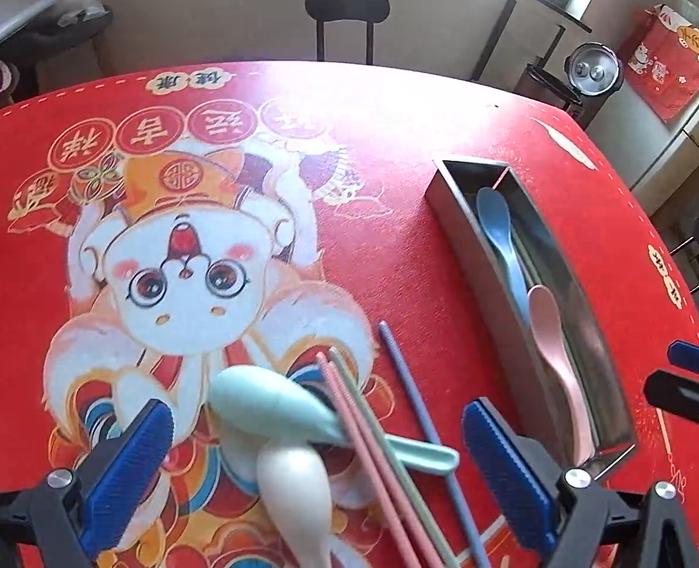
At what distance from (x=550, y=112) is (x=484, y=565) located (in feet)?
2.391

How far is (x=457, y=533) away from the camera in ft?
0.591

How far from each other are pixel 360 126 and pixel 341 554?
0.372m

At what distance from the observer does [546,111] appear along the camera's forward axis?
57.3cm

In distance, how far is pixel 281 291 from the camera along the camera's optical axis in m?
0.237

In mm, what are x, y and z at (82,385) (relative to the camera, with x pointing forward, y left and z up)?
(169, 159, -59)

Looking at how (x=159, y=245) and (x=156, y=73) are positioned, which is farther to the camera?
(x=156, y=73)

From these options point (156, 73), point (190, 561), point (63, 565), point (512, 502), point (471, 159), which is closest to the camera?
point (63, 565)

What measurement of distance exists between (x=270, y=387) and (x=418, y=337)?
4.33 inches

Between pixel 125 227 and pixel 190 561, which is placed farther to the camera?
pixel 125 227

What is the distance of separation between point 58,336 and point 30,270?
67 mm

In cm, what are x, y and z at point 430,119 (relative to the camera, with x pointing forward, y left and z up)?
(40.7, -10.2, 20.1)

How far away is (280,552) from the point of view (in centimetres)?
15.4

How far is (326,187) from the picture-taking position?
297 millimetres

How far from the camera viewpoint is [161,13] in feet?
2.379

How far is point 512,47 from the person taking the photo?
1198 mm

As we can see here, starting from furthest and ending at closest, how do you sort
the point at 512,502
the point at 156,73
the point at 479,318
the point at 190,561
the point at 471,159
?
the point at 156,73
the point at 471,159
the point at 479,318
the point at 190,561
the point at 512,502

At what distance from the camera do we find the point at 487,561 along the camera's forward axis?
0.552 feet

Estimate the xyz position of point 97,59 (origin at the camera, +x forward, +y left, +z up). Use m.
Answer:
(0.703, 0.697, 0.663)

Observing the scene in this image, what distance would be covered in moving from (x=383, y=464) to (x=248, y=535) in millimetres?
85

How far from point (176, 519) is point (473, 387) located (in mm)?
206

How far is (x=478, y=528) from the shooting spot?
18.4cm
